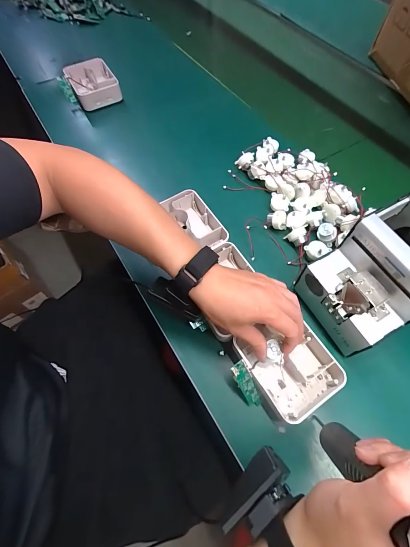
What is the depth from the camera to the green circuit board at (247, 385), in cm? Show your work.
Edge pixels: (235, 363), (256, 405)
Physical span across the view ≈ 6.0 cm
Apparent span = √((256 - 235)² + (405 - 363)²) = 47 px
Focal length ≈ 280 px
Depth = focal length × physical span / apparent span = 280 × 6.0 / 47 = 35.7 cm
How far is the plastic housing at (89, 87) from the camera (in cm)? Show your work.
Edge pixels: (85, 60), (101, 108)
Physical span across the view ≈ 12.2 cm
Apparent span = √((101 - 85)² + (108 - 60)²) = 51 px
Depth = focal length × physical span / apparent span = 280 × 12.2 / 51 = 67.0 cm
